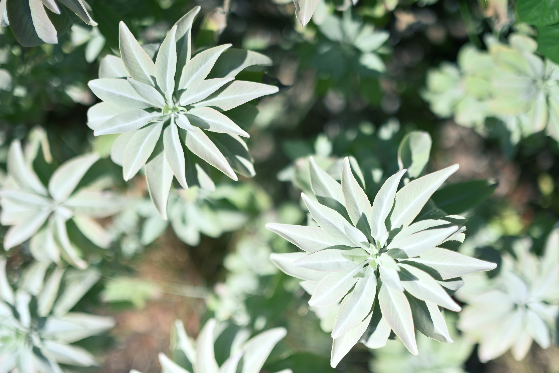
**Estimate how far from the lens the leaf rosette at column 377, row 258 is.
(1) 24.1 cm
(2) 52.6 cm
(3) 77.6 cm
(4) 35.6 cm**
1

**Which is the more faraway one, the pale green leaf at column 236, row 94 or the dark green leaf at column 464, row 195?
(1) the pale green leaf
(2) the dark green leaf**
2

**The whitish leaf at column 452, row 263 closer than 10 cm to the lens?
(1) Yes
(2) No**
2

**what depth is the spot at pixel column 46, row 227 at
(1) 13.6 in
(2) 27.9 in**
1

